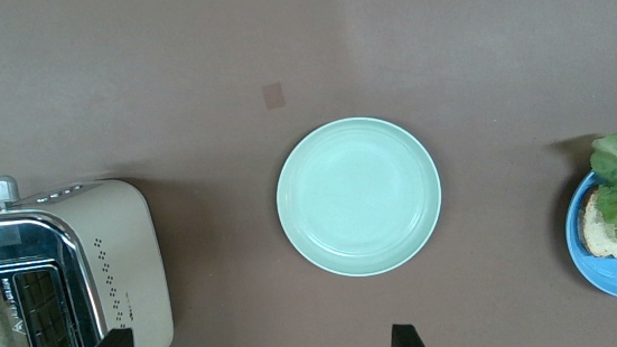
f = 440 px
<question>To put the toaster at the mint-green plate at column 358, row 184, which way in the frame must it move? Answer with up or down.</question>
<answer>up</answer>
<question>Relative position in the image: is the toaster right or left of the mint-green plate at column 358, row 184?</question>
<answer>left</answer>
